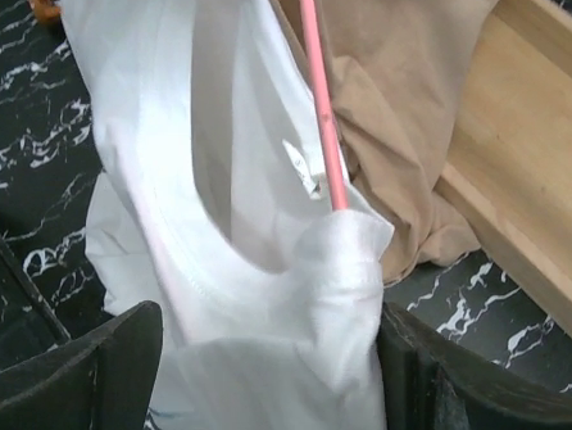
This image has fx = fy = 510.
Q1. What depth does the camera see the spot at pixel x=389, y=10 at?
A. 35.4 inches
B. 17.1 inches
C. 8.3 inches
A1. B. 17.1 inches

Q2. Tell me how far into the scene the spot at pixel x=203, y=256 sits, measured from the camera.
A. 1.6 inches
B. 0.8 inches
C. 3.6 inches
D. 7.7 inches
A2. D. 7.7 inches

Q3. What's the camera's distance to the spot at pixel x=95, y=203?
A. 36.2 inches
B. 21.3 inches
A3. B. 21.3 inches

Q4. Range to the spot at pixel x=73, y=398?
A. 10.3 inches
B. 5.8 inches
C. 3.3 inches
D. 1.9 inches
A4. C. 3.3 inches

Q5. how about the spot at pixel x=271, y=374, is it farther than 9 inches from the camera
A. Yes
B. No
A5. B. No

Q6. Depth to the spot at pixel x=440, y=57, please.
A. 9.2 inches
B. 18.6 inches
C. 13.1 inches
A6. B. 18.6 inches

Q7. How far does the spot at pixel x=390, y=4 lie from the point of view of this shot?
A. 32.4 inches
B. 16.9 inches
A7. B. 16.9 inches

